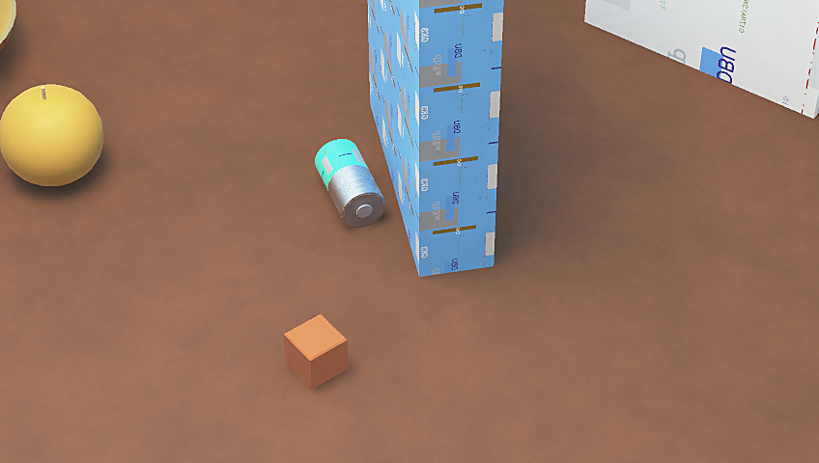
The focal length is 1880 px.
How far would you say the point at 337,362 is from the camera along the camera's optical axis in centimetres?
122.3

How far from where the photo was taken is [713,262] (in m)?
1.306

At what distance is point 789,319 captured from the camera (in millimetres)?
1267

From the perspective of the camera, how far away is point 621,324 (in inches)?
49.77

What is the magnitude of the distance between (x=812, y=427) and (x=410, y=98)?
333mm

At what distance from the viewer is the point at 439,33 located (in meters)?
1.153

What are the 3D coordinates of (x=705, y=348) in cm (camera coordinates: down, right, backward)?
(7.8, 19.7, -124.8)

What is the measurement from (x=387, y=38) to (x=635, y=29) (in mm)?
270

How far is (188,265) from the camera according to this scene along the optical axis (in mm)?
1307

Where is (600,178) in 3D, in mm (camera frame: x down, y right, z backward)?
(-38, 139, -1370)

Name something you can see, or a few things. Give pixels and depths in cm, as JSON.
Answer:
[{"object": "battery", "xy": [350, 183], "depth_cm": 131.9}]

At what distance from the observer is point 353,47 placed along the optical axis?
4.862 feet

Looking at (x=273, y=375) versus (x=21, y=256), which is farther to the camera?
(x=21, y=256)

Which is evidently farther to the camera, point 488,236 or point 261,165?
point 261,165

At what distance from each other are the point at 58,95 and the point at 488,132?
12.78 inches

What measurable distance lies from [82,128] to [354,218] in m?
0.203

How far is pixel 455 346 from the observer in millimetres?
1250

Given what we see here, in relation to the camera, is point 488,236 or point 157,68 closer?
point 488,236
